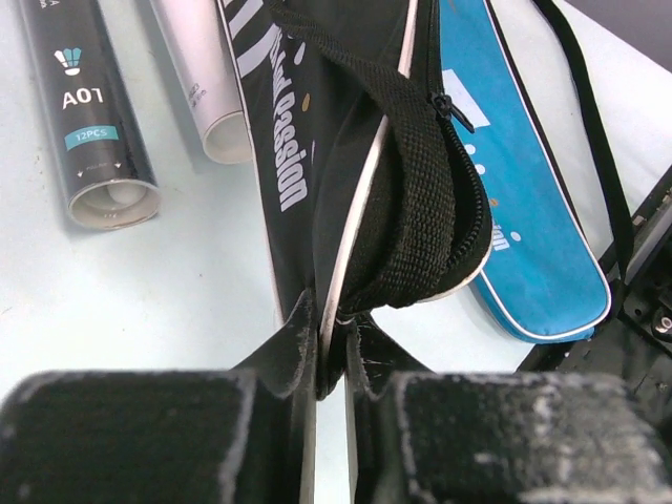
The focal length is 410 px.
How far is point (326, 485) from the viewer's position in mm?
287

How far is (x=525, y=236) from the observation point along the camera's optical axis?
36.8 cm

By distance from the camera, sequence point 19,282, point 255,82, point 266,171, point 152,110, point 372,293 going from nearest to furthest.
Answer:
point 372,293 → point 266,171 → point 255,82 → point 19,282 → point 152,110

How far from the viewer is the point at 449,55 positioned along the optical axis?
1.509ft

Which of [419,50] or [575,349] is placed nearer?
[419,50]

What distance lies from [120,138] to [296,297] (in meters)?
0.246

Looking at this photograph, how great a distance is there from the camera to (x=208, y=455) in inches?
1.35

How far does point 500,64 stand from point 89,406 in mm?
526

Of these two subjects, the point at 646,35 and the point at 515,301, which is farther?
the point at 646,35

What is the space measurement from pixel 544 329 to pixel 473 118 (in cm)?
22.5

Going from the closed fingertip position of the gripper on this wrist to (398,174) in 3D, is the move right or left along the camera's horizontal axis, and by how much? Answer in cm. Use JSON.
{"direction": "right", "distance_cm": 2.0}

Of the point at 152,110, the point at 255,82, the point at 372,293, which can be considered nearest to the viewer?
the point at 372,293

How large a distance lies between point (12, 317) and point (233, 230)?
0.580 feet

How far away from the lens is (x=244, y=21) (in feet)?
0.780

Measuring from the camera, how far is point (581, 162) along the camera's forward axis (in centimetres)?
43.6

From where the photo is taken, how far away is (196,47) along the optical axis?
14.04 inches

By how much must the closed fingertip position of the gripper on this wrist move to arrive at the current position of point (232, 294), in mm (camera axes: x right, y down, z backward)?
(-85, 14, -184)

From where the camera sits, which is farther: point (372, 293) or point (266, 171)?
point (266, 171)

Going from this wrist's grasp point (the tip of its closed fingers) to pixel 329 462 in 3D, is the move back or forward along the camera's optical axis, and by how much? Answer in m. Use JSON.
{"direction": "forward", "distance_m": 0.144}

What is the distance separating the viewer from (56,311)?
31.2 centimetres

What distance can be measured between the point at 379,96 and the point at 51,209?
1.111 ft

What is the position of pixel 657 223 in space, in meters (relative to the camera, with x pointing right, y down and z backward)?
(0.323, -0.033, -0.412)

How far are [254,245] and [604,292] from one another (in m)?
0.301

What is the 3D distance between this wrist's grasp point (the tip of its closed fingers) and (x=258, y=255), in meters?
0.212

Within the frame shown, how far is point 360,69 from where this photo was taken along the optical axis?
0.130 meters

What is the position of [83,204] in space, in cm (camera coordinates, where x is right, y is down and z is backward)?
(-19.7, -3.9, -31.2)

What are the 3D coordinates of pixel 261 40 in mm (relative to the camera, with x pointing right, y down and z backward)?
(-42, -115, -218)
